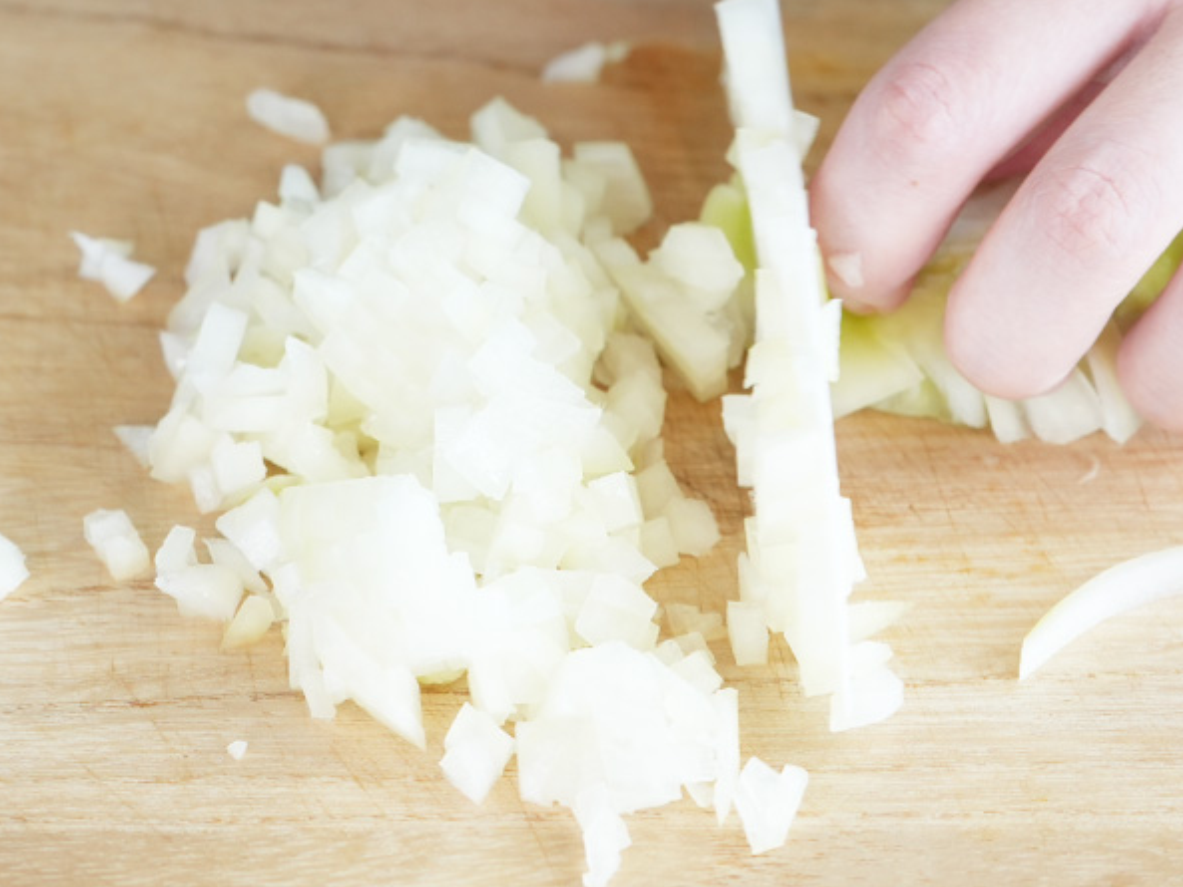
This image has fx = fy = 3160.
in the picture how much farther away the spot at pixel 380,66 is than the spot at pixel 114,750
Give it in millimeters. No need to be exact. by 144 mm
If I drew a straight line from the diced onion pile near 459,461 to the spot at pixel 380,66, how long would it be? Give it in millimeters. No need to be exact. ~138 mm
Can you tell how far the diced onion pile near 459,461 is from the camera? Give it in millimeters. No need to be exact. I'd say 525 mm.
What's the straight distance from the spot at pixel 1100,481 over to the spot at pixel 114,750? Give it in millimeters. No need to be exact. ~177 mm
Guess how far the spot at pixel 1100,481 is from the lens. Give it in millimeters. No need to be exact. I'd say 551 mm.
